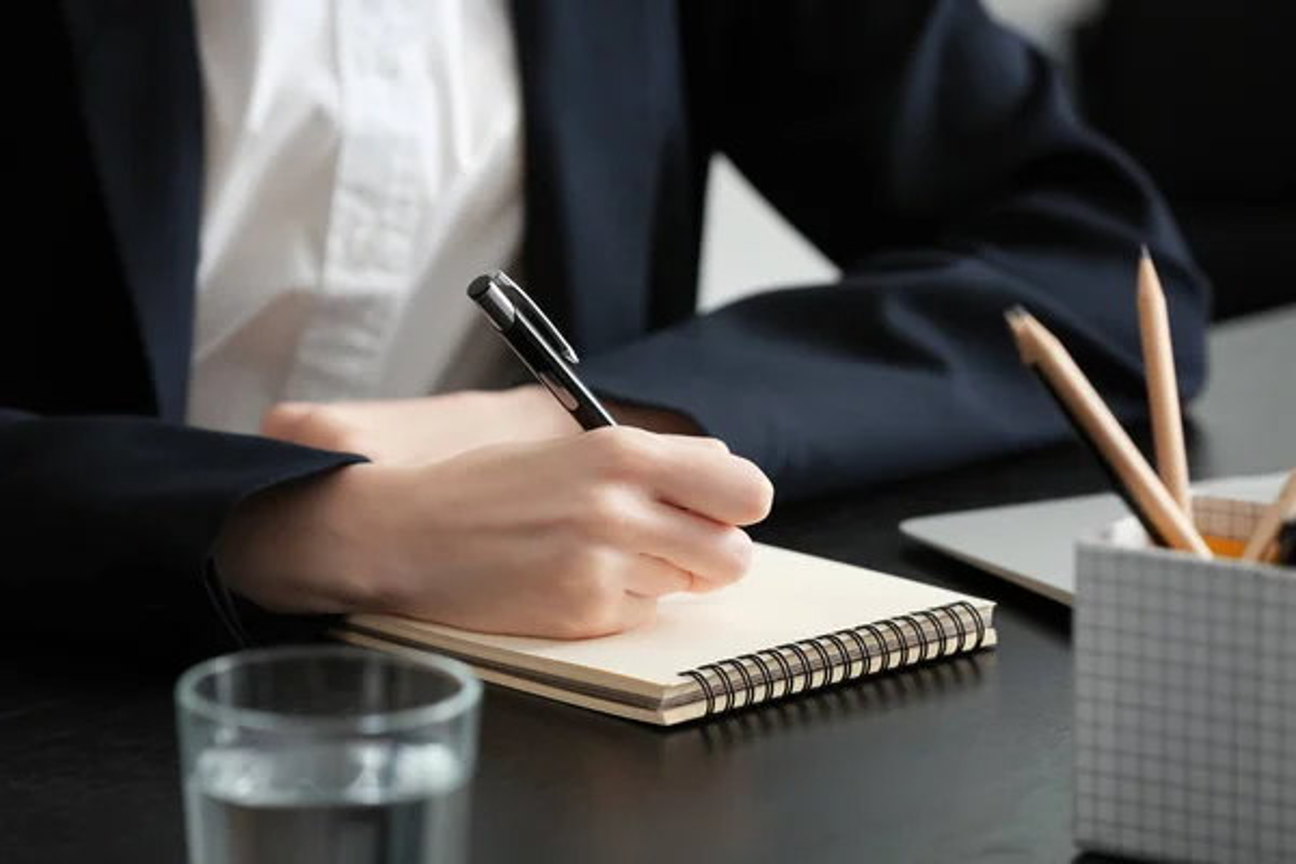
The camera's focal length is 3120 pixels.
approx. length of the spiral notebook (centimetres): 19.6
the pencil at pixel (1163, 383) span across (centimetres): 0.8
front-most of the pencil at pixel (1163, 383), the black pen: pencil
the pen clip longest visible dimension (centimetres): 4.0
